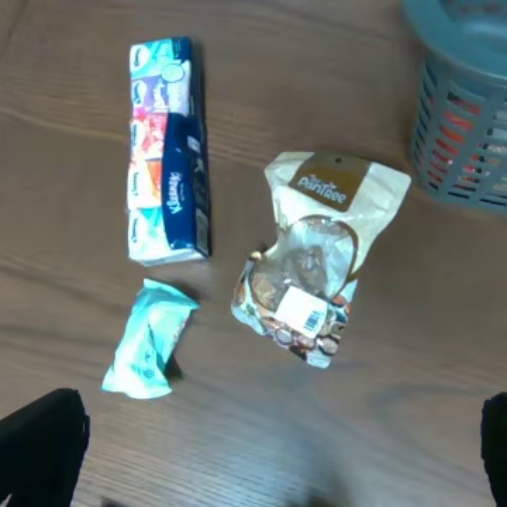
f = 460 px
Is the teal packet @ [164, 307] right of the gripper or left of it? Left.
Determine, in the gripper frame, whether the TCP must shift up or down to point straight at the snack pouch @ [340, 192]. Down.
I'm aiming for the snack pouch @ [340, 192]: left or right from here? Right.
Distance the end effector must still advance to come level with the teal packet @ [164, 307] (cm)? 31.8 centimetres.
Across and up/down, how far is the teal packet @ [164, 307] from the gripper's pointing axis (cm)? Left 11.9 centimetres; down 17.9 centimetres.
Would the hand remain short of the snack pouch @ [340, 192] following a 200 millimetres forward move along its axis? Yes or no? Yes.
